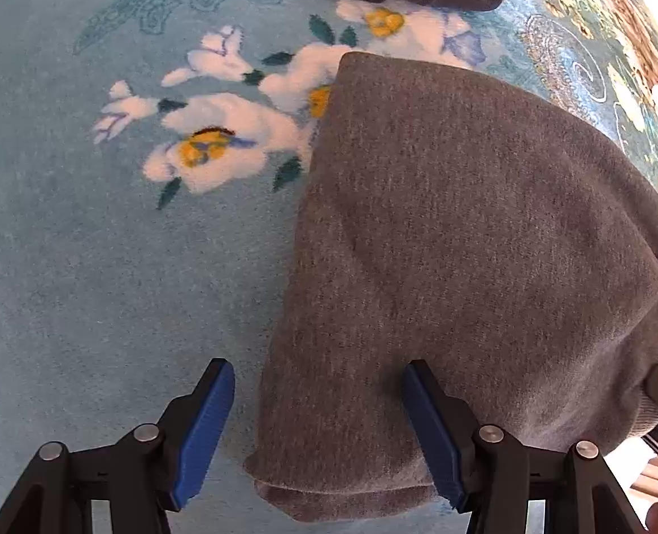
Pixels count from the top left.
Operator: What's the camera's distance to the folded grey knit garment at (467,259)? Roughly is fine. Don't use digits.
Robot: Twelve centimetres.
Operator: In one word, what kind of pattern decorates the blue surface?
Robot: Floral
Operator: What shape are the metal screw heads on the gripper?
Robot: The screw heads are round.
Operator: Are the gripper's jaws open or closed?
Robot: Open, with a gap between them
